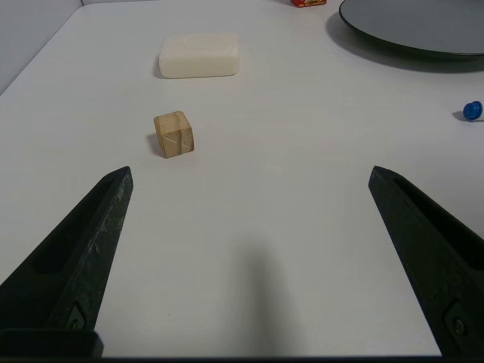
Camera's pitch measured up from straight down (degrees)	43
